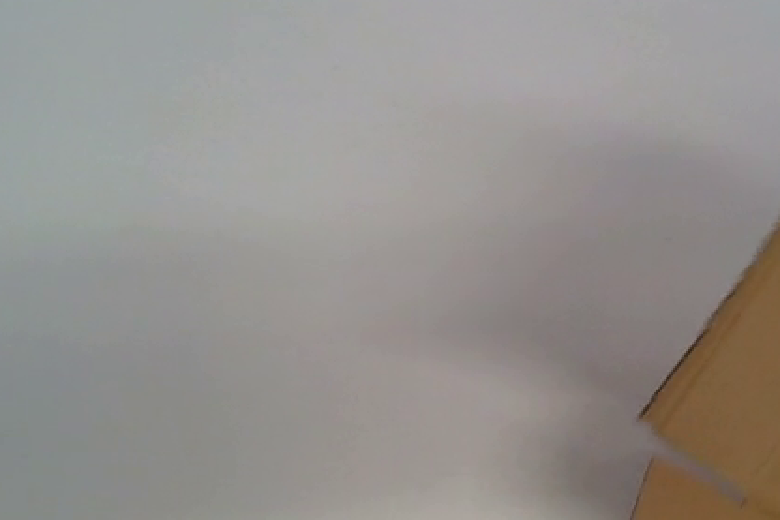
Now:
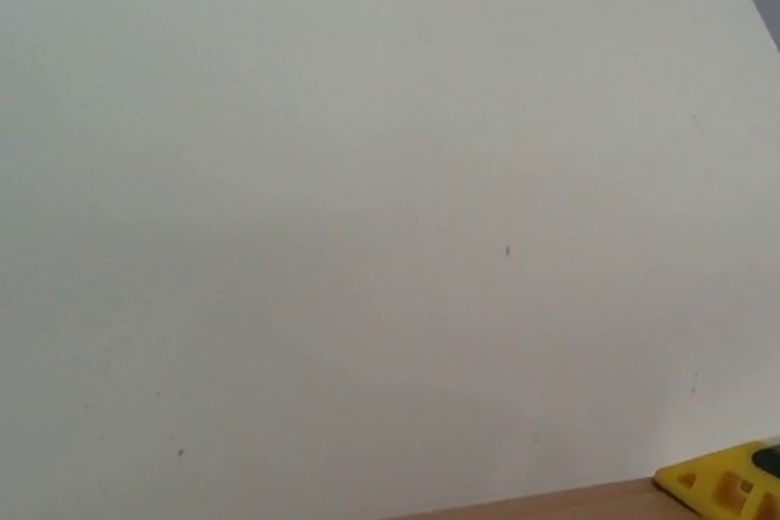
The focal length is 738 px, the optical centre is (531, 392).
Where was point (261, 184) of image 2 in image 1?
[737, 91]
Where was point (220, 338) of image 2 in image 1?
[700, 178]
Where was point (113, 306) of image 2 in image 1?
[638, 135]
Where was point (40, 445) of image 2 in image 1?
[587, 200]
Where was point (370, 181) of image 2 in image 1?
out of view
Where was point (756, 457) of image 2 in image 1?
moved
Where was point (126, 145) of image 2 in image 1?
[658, 44]
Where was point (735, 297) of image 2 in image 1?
out of view
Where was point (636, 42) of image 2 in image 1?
out of view
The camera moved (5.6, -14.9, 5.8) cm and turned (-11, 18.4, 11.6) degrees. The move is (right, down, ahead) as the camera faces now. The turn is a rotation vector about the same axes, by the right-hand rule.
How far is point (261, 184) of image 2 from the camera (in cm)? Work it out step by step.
Match in image 1: (737, 91)
Lens distortion: small
Without the rotation = (737, 91) rotated by (11, -18.4, -11.6) degrees = (420, -95)
Shift in y = -95 - 184 = -279 px
Pixels from centre = -95 - 392 = -487 px
Depth = (focal length * move down - pixels from centre * move ahead) / shift = (738 * (-14.9) - (-487) * 5.8) / (-279) = (-10996.2 - (-2824.6)) / (-279) = -8171.6 / (-279) = 29.3 cm
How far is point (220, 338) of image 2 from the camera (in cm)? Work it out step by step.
Match in image 1: (700, 178)
Lens distortion: small
Without the rotation = (700, 178) rotated by (11, -18.4, -11.6) degrees = (400, 9)
Shift in y = 9 - 338 = -329 px
Pixels from centre = 9 - 392 = -383 px
Depth = (focal length * move down - pixels from centre * move ahead) / shift = (738 * (-14.9) - (-383) * 5.8) / (-329) = (-10996.2 - (-2221.4)) / (-329) = -8774.8 / (-329) = 26.7 cm
